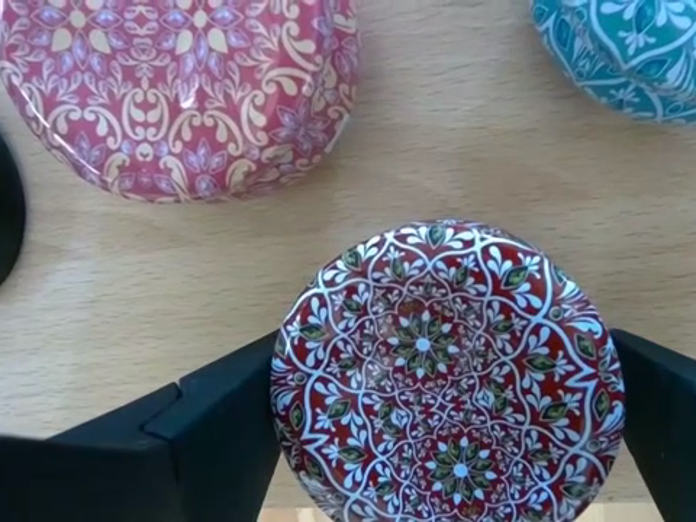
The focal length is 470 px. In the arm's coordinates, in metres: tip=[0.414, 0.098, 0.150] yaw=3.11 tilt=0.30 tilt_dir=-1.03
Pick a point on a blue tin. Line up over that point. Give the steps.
Blue tin: pixel (692, 52)
Where the gripper would land: (449, 347)
Offset right in the picture ≈ 0.037 m
Offset up in the picture ≈ 0.053 m
Picture right, in the arm's axes = (cos(yaw), sin(yaw)) = (cos(3.11), sin(3.11)) = (-1.000, 0.032)
Picture up, in the arm's axes = (-sin(yaw), cos(yaw)) = (-0.032, -1.000)
Move = offset right × picture right + offset up × picture up = 0.037 × (-1.000, 0.032) + 0.053 × (-0.032, -1.000) = (-0.039, -0.052) m
Goal = tip + move = (0.414, 0.098) + (-0.039, -0.052) = (0.375, 0.046) m
Distance to move = √((-0.039)² + (-0.052)²) = 0.065 m
Lined up before moving (within 0.02 m)? 0.065 ≥ 0.02, so no
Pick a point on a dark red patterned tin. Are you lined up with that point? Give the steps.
Dark red patterned tin: pixel (444, 369)
Where the gripper would land: (449, 347)
Offset right in the picture ≈ 0.002 m
Offset up in the picture ≈ 0.004 m
Picture right, in the arm's axes = (cos(yaw), sin(yaw)) = (cos(3.11), sin(3.11)) = (-1.000, 0.032)
Picture up, in the arm's axes = (-sin(yaw), cos(yaw)) = (-0.032, -1.000)
Move = offset right × picture right + offset up × picture up = 0.002 × (-1.000, 0.032) + 0.004 × (-0.032, -1.000) = (-0.002, -0.004) m
Goal = tip + move = (0.414, 0.098) + (-0.002, -0.004) = (0.412, 0.094) m
Distance to move = √((-0.002)² + (-0.004)²) = 0.004 m
Lined up (within 0.02 m)? 0.004 < 0.02, so yes
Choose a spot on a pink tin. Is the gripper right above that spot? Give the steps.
Pink tin: pixel (176, 87)
Where the gripper would land: (449, 347)
Offset right in the picture ≈ -0.044 m
Offset up in the picture ≈ 0.052 m
Picture right, in the arm's axes = (cos(yaw), sin(yaw)) = (cos(3.11), sin(3.11)) = (-1.000, 0.032)
Picture up, in the arm's axes = (-sin(yaw), cos(yaw)) = (-0.032, -1.000)
Move = offset right × picture right + offset up × picture up = -0.044 × (-1.000, 0.032) + 0.052 × (-0.032, -1.000) = (0.042, -0.053) m
Goal = tip + move = (0.414, 0.098) + (0.042, -0.053) = (0.456, 0.045) m
Distance to move = √(0.042² + (-0.053)²) = 0.068 m
Lined up (within 0.02 m)? 0.068 ≥ 0.02, so no
